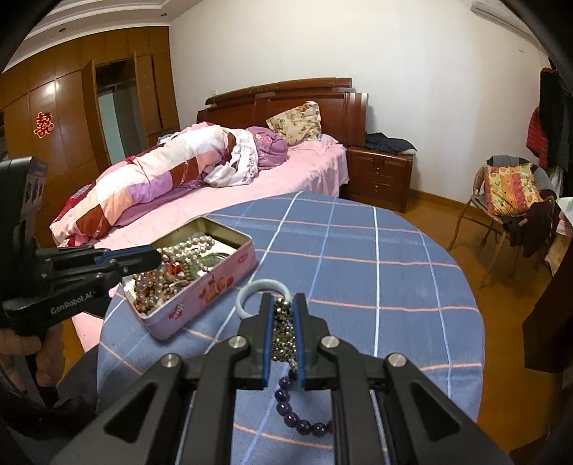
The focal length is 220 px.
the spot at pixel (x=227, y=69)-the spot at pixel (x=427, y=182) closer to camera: The spot at pixel (x=427, y=182)
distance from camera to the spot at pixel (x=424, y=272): 1 ft
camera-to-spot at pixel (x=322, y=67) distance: 5 ft
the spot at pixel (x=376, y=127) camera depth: 5 ft
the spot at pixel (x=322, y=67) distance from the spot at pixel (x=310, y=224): 6 ft
